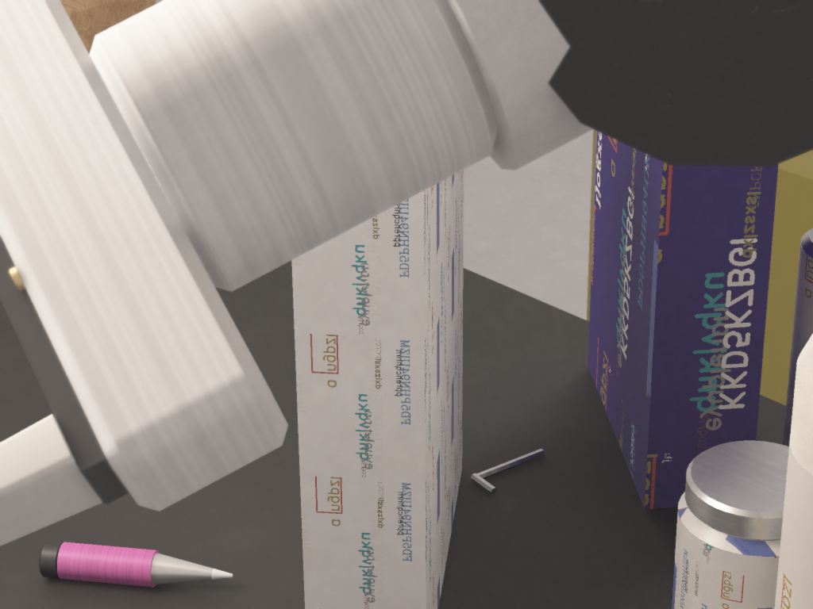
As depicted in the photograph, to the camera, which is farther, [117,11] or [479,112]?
[117,11]

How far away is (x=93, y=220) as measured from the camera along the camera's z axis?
0.42 meters

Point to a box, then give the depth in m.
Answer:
[677, 308], 1.029 m

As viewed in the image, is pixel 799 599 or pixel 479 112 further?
pixel 799 599

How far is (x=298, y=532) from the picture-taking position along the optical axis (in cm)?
106.8

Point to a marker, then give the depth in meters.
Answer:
(119,565), 1.017 meters

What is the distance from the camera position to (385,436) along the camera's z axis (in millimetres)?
898

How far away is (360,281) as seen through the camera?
865 millimetres

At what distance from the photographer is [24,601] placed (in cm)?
101.6

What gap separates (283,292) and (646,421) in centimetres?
32.5

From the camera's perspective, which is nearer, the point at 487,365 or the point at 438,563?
the point at 438,563

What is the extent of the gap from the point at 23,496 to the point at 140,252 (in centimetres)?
5.4

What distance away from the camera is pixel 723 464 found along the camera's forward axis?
0.94 metres

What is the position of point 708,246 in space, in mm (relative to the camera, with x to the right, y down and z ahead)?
(148, -29, 1015)

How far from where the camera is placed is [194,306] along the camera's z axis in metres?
0.41

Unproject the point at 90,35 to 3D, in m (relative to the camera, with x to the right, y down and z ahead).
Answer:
(-0.413, -0.352, 2.706)

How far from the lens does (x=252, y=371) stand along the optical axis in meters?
0.40

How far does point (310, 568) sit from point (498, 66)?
0.54m

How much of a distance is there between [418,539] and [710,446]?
8.45 inches
